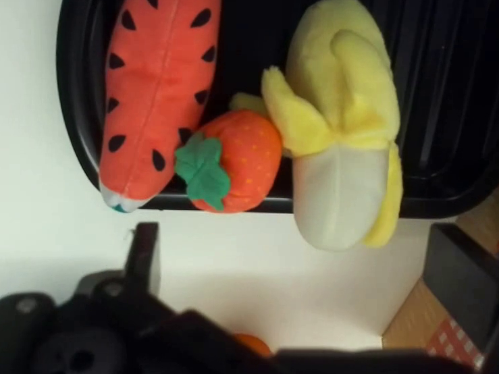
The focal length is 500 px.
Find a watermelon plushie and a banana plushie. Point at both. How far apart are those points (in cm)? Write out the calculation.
Watermelon plushie: pixel (161, 57), depth ~ 23.4 cm
Banana plushie: pixel (329, 108), depth ~ 23.2 cm
Offset across the image ~ 8.3 cm
Depth offset = 23.4 - 23.2 = 0.2 cm
Total distance = sqrt(offset across the image**2 + depth offset**2) = sqrt(8.3**2 + 0.2**2) = 8.3 cm
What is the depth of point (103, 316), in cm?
10.8
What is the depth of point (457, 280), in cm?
14.0
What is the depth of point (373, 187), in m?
0.236
